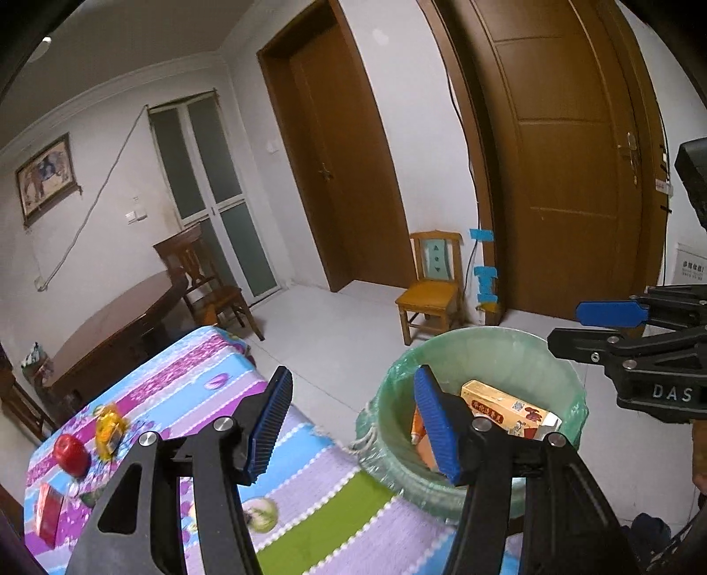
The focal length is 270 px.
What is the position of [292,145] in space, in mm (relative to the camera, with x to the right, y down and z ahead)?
(-430, -1099, 1672)

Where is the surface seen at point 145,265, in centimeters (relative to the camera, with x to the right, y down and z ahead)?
(-159.9, -26.7, 162.6)

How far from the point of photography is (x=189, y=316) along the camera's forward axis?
173.7 centimetres

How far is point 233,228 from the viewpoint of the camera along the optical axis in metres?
2.150

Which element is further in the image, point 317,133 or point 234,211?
point 234,211

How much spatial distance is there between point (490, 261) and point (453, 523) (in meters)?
1.173

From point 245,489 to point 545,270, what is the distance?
4.773 feet

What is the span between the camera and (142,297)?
1.088 metres

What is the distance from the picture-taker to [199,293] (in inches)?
76.25

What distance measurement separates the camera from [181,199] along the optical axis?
1.767 m

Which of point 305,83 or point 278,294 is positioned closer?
point 305,83

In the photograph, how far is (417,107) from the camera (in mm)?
959

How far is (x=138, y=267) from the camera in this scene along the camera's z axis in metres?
1.586

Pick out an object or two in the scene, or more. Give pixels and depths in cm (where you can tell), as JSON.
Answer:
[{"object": "yellow wrapper", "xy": [108, 431]}, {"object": "yellow carton", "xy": [504, 409], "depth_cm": 29.3}, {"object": "red packet", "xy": [49, 513]}, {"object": "red apple", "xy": [71, 454]}, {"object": "green bag", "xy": [570, 367], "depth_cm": 23.0}]

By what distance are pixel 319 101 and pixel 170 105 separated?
1335mm

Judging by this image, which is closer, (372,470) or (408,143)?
(372,470)

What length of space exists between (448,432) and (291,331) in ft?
6.044

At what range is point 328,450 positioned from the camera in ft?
0.787
